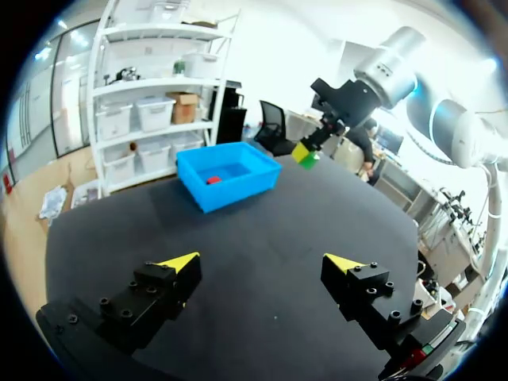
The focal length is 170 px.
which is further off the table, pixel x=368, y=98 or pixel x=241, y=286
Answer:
Pixel x=368, y=98 is higher.
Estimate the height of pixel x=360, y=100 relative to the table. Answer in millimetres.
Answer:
Its height is 293 millimeters.
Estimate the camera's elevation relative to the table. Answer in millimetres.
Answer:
The camera is at 256 millimeters.
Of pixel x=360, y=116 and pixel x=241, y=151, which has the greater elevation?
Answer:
Pixel x=360, y=116 is higher.
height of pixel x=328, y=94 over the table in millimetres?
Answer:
It's 281 millimeters up.
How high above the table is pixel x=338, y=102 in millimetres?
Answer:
Its height is 274 millimeters.
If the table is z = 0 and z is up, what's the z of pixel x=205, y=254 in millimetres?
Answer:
It's 0 millimeters up.
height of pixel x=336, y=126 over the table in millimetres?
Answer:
Its height is 236 millimeters.
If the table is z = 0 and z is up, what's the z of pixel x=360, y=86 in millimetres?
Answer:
It's 316 millimeters up.
